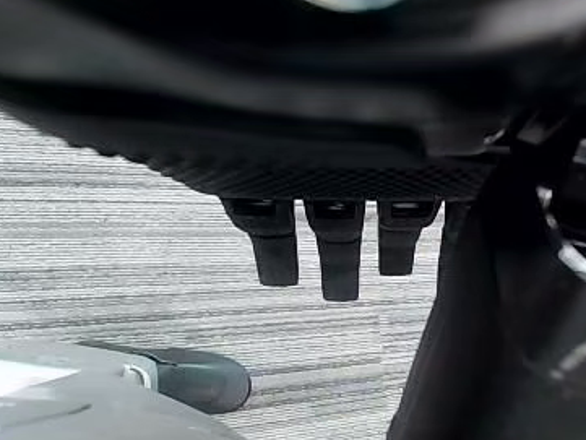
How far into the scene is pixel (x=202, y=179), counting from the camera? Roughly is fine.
approx. 9 centimetres
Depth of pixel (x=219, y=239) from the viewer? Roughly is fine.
approx. 59 centimetres
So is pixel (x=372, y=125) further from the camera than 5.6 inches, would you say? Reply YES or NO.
NO
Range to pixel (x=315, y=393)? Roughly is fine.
approx. 57 centimetres
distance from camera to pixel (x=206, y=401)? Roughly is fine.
approx. 53 centimetres
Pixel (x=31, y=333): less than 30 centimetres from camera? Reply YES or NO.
NO
